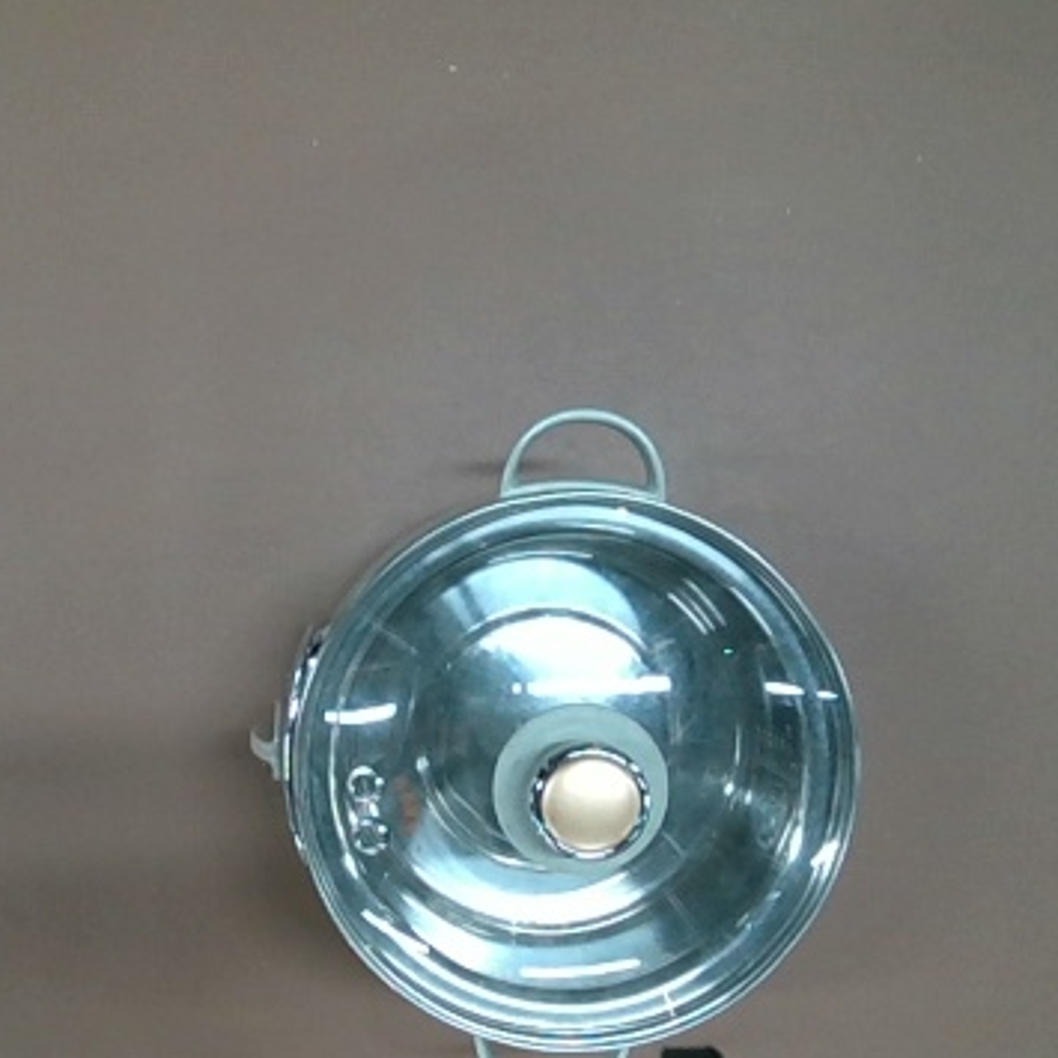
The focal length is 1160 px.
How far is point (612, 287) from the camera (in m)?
0.600
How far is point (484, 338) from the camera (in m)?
0.604
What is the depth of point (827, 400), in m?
0.602
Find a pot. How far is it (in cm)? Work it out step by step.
Pixel: (558, 749)
Opposite edges: (368, 961), (778, 575)
Size in pixels = sqrt((778 - 368)^2 + (961 - 575)^2) = 563 px
True size: about 24.2 cm
Depth = focal length * true size / size in pixels = 1160 * 24.2 / 563 = 49.9 cm
